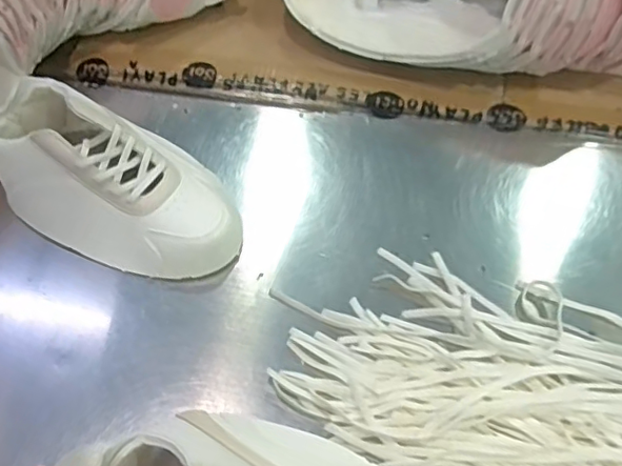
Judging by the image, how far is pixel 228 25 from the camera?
0.640 meters

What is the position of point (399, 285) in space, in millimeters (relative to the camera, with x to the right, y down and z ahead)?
(67, 44, 486)

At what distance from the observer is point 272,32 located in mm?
633

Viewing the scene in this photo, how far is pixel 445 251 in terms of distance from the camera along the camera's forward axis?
50.8cm

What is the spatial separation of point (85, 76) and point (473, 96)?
380mm

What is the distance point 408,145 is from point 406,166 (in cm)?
2.6

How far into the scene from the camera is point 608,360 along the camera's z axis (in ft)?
1.489

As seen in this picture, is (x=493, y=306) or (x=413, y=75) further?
(x=413, y=75)

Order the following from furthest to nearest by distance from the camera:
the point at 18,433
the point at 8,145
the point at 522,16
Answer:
1. the point at 522,16
2. the point at 8,145
3. the point at 18,433

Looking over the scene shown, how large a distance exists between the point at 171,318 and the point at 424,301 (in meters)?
0.200

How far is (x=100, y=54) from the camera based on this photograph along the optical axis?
0.602m

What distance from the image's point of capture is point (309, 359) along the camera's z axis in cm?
44.4

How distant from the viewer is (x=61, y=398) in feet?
1.364

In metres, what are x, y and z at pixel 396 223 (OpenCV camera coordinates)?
(0.069, -0.006, 0.521)

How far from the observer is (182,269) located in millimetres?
465

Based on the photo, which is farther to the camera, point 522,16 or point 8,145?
point 522,16

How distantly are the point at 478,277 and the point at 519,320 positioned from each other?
4.4cm

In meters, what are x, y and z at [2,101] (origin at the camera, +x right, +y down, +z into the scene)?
(-0.266, -0.114, 0.485)

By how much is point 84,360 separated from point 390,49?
403mm

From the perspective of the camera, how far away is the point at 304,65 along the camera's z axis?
1.985ft

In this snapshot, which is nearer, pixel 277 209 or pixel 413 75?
pixel 277 209

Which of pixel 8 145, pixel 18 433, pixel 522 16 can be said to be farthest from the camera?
pixel 522 16

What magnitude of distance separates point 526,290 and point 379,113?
0.706ft
